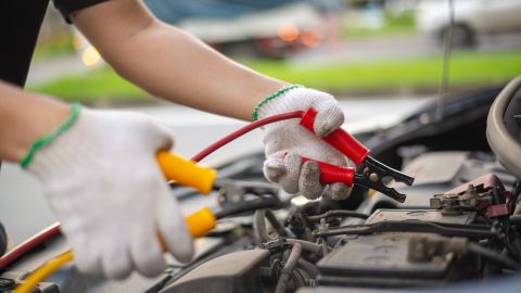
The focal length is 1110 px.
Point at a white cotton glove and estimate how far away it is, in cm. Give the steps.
Location: (112, 193)
Edges: (79, 115), (149, 276)
Span in the image = √((149 - 79)² + (276 - 115)²) = 176 px
True span ≈ 17.0 cm
Depth = focal length · true span / span in the image = 1110 · 17.0 / 176 = 107.2 cm
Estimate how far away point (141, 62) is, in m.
1.368
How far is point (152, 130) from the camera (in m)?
1.095
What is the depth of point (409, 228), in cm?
123.3
